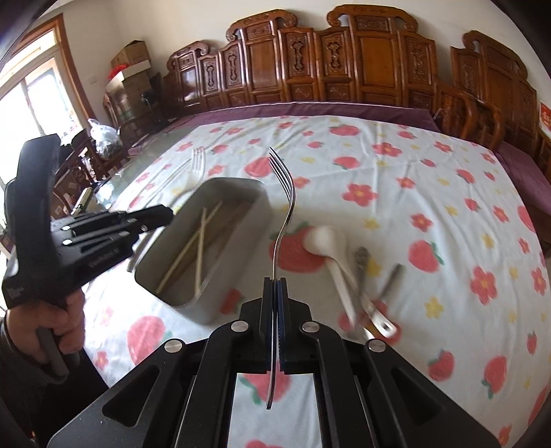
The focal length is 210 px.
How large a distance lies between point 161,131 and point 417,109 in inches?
68.97

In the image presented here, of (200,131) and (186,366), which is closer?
(186,366)

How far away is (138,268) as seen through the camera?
0.24 m

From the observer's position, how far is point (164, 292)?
27.1cm

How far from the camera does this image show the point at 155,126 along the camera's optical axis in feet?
4.89

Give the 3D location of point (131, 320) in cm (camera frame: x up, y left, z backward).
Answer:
(-13.2, 21.5, -24.7)

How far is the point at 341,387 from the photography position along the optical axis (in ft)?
0.15

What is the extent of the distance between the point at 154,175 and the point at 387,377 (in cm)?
67.6

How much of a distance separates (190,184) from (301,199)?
0.876 feet

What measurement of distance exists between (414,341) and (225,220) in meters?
0.32

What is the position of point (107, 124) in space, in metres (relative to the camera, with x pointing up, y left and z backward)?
(1.004, 1.555, -1.326)

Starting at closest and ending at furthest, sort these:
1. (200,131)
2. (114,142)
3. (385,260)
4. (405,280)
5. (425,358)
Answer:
(425,358), (405,280), (385,260), (200,131), (114,142)

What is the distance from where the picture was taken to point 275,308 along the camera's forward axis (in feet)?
0.33

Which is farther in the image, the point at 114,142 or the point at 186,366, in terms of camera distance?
the point at 114,142

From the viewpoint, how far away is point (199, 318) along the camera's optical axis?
214 millimetres

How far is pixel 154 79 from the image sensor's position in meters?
1.42

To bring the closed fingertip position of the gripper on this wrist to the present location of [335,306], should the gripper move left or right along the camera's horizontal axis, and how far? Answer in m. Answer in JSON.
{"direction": "right", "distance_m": 0.066}

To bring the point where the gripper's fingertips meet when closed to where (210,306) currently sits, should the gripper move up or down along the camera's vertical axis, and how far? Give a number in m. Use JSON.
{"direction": "down", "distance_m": 0.046}

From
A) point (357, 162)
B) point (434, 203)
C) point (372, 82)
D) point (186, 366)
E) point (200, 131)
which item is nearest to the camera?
point (186, 366)

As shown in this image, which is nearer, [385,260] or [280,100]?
[385,260]

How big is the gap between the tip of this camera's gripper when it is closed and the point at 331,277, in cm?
13.1

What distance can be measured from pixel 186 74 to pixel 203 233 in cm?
175.4

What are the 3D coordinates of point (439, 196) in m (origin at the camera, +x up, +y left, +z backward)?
(0.062, -0.286, -0.282)

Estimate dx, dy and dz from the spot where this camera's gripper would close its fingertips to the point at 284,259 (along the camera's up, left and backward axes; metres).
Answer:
(0.002, -0.013, -0.142)

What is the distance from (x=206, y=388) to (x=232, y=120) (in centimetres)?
126.2

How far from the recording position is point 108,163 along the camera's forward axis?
4.342 feet

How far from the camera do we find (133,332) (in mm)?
233
